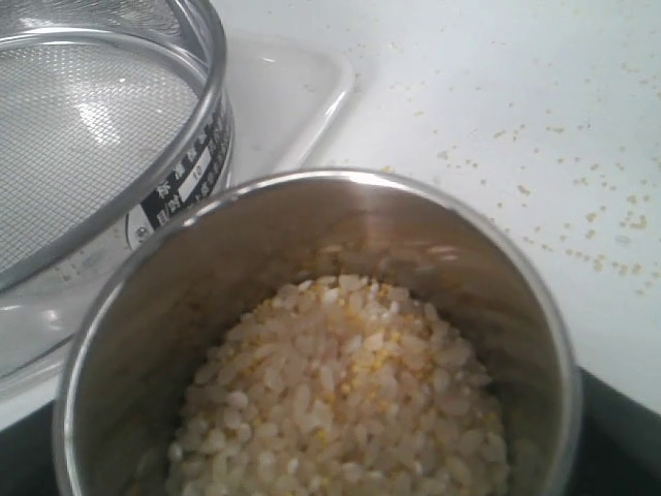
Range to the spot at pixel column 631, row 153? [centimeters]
19.3

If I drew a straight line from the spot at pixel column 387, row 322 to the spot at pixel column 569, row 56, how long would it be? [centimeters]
19.4

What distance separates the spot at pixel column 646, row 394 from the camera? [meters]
0.135

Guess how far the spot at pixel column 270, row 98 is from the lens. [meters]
0.230

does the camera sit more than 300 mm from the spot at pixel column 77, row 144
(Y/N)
N.

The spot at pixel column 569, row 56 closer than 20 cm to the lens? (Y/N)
N.

